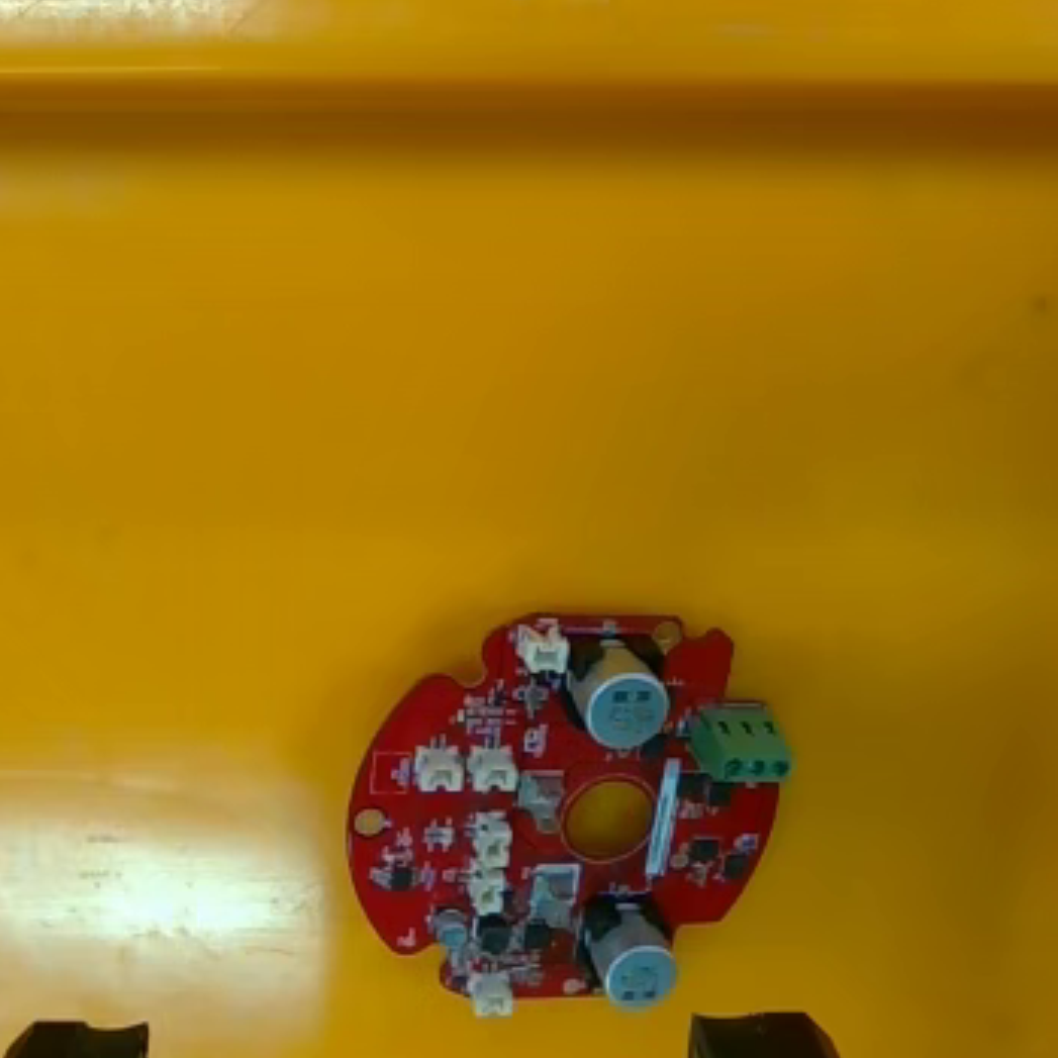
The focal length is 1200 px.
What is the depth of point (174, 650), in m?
0.240
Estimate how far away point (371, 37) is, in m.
0.145
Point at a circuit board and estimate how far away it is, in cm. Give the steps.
Position in the image: (571, 807)
Opposite edges: (444, 961), (694, 637)
Size in the image = sqrt((694 - 444)**2 + (961 - 637)**2) = 409 px
True size ~ 8.6 cm
Depth = focal length * true size / size in the image = 1200 * 8.6 / 409 = 25.2 cm
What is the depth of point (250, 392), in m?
0.223
